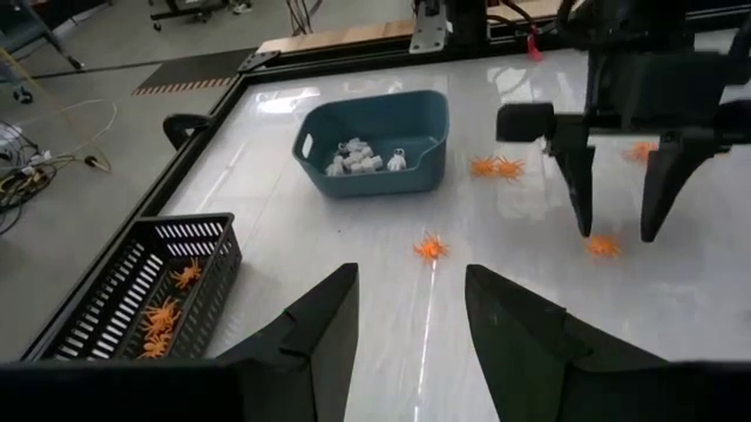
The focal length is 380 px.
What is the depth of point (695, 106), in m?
0.211
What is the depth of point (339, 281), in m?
0.091
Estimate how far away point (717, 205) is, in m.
0.304
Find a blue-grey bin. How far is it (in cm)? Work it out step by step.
Pixel: (397, 121)
Edge pixels: (294, 152), (445, 138)
Size in pixels = sqrt((445 - 294)^2 + (152 - 138)^2) = 152 px
Actual size: about 16.2 cm
Depth = focal length * actual size / size in pixels = 380 * 16.2 / 152 = 40.5 cm
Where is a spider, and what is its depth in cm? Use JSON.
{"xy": [181, 285], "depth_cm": 36.1}
